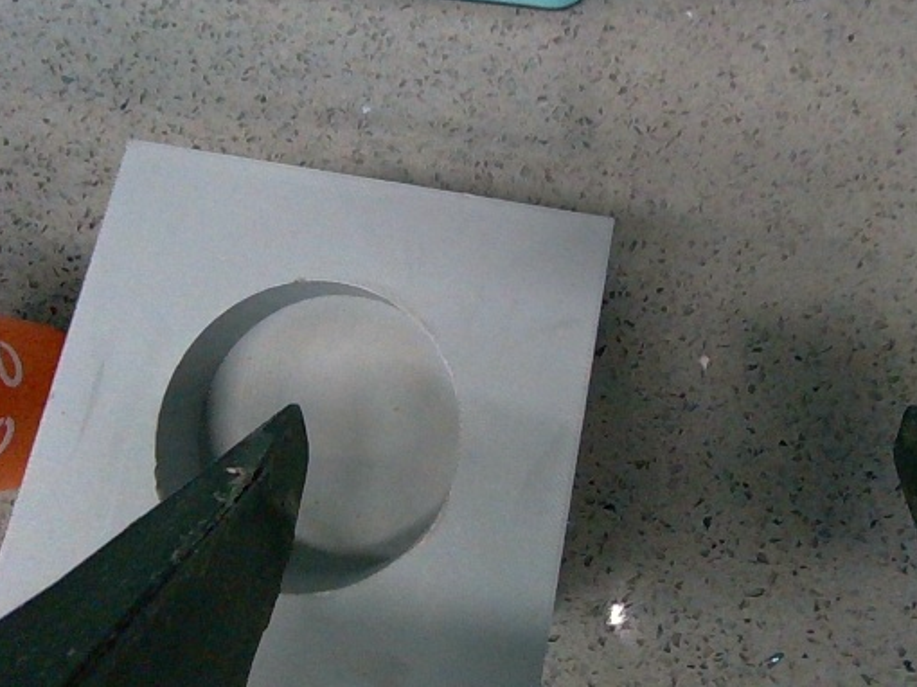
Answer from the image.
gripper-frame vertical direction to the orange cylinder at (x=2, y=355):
down
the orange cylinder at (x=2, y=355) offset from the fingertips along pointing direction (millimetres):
56
